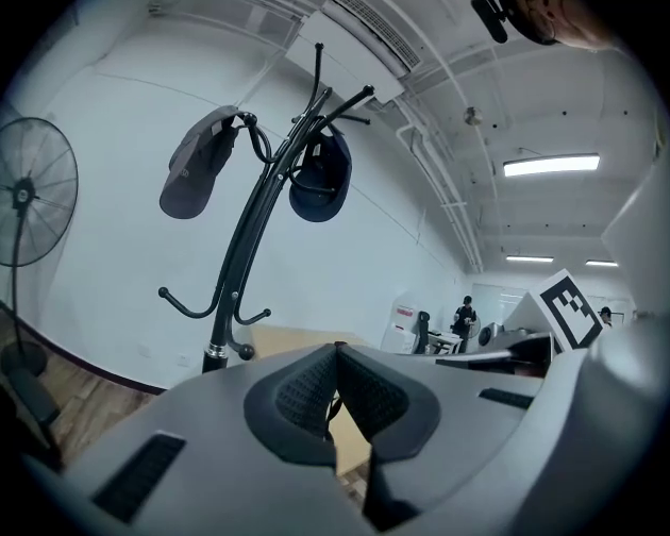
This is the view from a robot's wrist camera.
Looking from the camera, how much further away is the spot at pixel 434,331 than the dark blue cap at 320,178 in m? Roughly is fine. It may not be in the frame, in which case answer "null".
2.3
what's the real distance the grey cap at 199,167 to the spot at pixel 442,147
I need it in m. Roughly is fine. It may not be in the frame, in which case answer "null".
2.6
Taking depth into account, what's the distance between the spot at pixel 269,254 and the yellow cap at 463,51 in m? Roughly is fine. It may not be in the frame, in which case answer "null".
null
